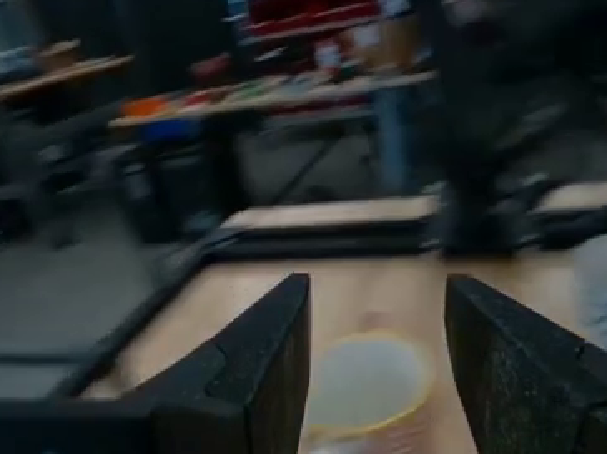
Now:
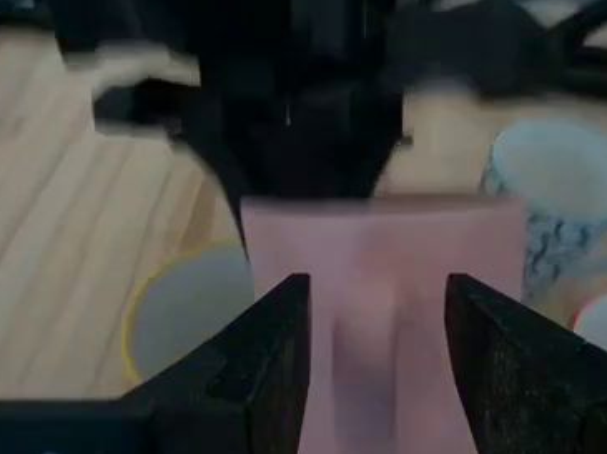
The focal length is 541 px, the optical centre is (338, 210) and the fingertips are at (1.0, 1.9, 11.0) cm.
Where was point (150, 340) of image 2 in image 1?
[327, 411]
